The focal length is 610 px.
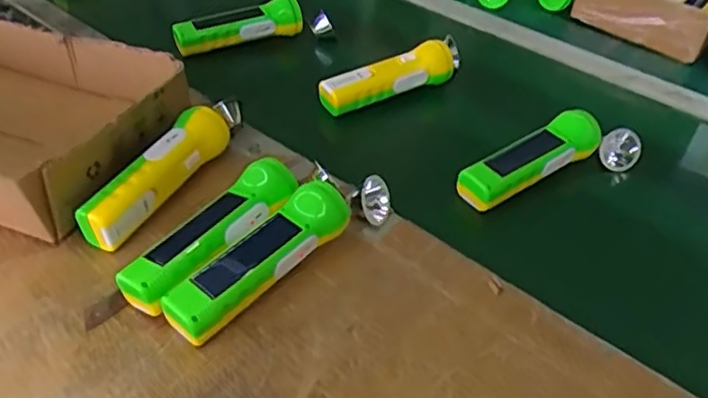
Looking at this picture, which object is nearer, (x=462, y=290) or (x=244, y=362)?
(x=244, y=362)

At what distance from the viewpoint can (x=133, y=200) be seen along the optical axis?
51.5 cm

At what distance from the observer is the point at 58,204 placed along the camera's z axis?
1.639 ft

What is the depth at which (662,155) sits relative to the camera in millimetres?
893

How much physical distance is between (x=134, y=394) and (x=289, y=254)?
5.86 inches

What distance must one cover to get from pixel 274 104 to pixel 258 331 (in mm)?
456

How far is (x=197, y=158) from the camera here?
0.573m

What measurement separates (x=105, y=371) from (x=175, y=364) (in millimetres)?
48

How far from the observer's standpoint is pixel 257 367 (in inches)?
17.25

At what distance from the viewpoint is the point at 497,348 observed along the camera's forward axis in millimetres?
457

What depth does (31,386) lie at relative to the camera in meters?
0.422

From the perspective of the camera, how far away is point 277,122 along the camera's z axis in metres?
0.862

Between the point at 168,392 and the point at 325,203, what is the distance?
0.190 m

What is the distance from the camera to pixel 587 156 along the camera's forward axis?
63.7 centimetres

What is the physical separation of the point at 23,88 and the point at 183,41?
0.196 m

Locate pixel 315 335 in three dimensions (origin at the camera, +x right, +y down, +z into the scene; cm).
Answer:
(-3.0, 10.4, 46.3)

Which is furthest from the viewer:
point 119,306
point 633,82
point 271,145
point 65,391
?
point 633,82

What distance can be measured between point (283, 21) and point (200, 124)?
291mm

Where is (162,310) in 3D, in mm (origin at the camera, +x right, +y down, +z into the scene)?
(-139, 81, 442)

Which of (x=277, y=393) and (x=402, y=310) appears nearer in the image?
(x=277, y=393)

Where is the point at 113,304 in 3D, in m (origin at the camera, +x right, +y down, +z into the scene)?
(-0.187, 0.082, 0.474)

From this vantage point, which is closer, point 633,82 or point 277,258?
point 277,258

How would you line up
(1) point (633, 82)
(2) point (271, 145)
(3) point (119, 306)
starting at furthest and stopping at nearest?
(1) point (633, 82), (2) point (271, 145), (3) point (119, 306)
